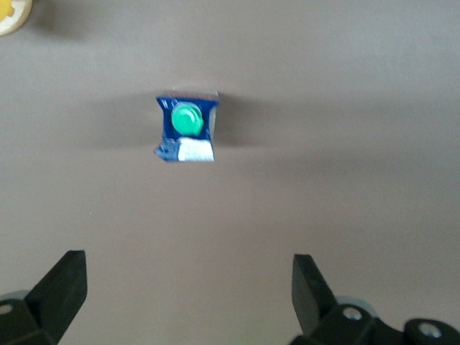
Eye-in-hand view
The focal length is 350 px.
Input: Estimate the left/right move needed to align the gripper with the milk at pixel (186, 128).
Output: left by 0.017 meters
Input: how far till the fingertips are even with the milk at pixel (186, 128)
Output: 0.220 meters
